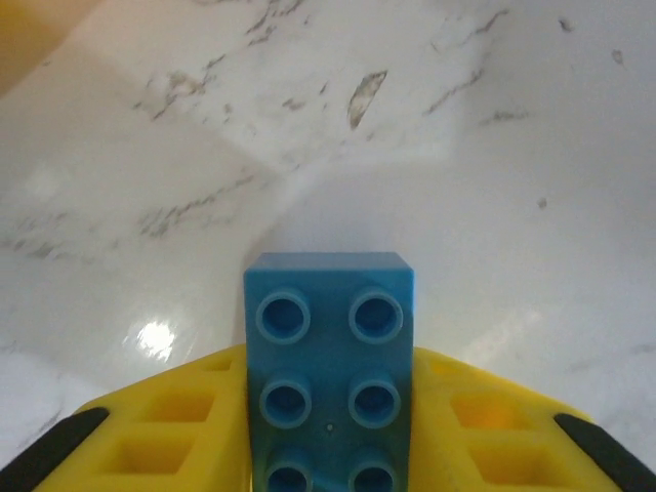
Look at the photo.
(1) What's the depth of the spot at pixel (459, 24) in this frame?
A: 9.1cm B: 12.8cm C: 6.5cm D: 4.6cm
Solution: A
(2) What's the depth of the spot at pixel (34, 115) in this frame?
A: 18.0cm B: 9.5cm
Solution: B
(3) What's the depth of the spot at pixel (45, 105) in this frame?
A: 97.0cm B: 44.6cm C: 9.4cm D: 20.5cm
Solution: C
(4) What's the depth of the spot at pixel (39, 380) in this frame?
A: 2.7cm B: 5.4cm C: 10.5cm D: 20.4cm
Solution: C
